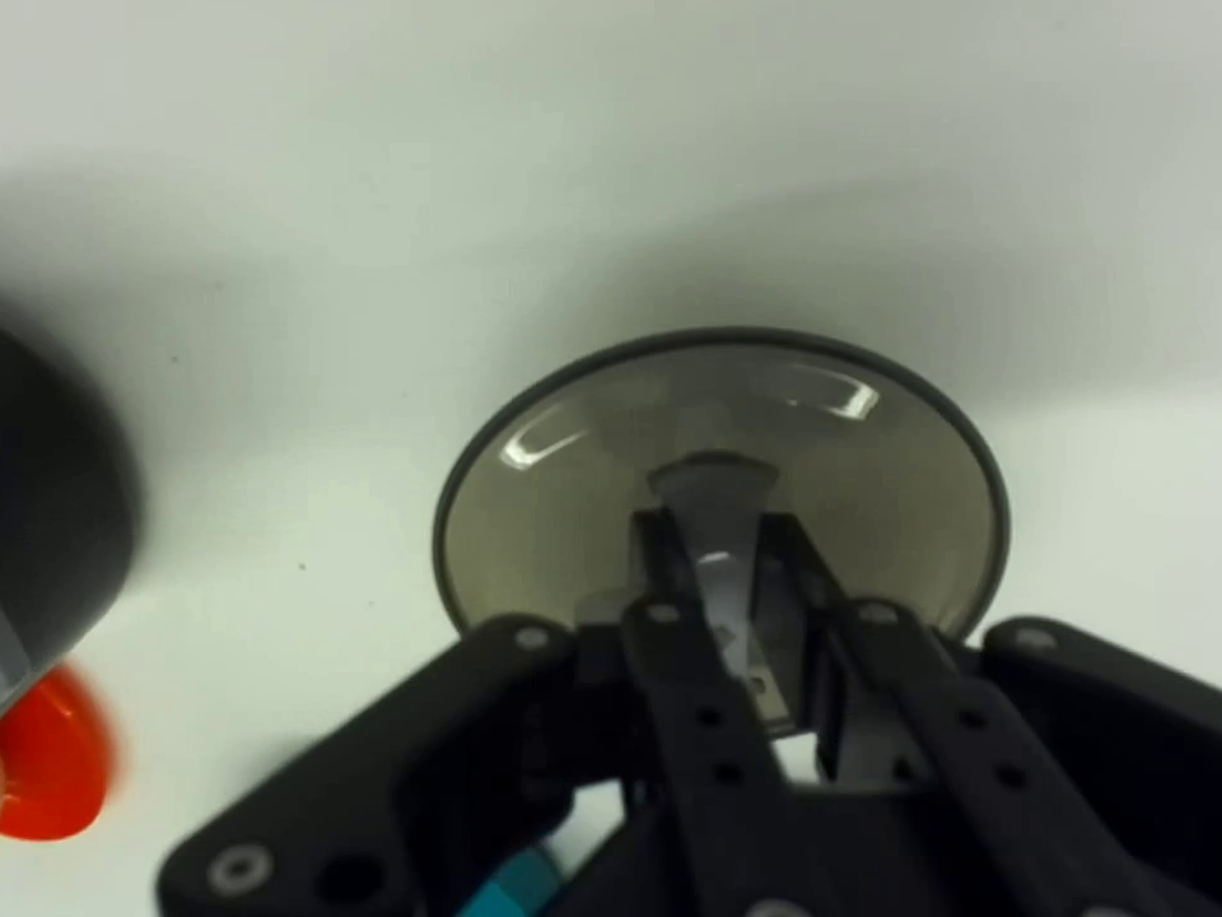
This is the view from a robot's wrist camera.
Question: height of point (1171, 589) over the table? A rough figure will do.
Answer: 0.00 metres

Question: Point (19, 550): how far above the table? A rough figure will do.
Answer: 0.05 metres

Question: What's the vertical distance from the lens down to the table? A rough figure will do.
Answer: 0.19 metres

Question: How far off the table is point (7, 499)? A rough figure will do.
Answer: 0.05 metres

